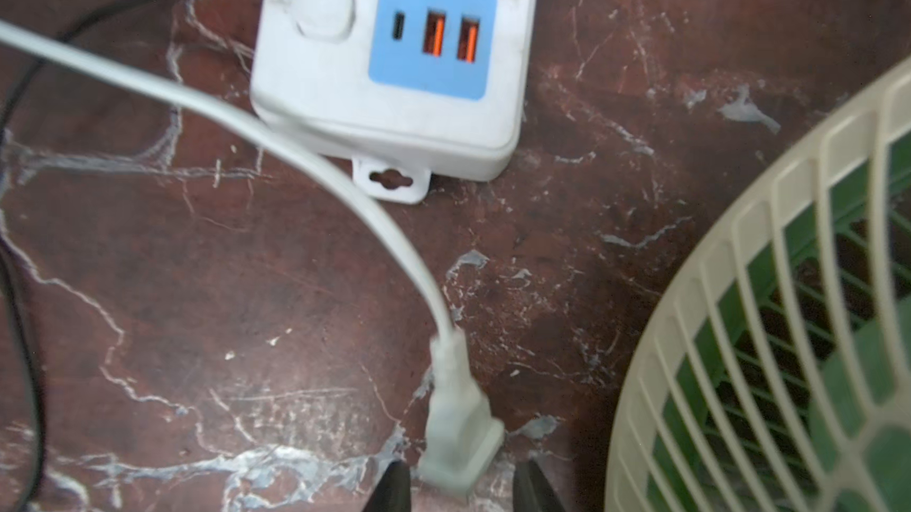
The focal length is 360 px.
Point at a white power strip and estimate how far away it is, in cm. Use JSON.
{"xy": [393, 48], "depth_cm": 10.4}
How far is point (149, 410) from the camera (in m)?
0.125
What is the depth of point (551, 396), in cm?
13.4
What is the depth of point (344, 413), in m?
0.129
